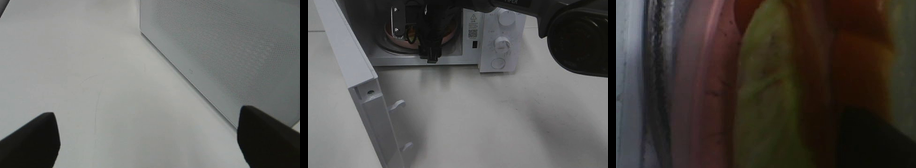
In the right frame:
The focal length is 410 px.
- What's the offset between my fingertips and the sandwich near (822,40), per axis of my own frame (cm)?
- 3.8 cm to the right; 1.9 cm up; 3.0 cm forward
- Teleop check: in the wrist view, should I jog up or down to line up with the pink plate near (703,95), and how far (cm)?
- 1.5 cm up
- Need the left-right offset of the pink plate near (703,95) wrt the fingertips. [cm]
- 0.3 cm to the left
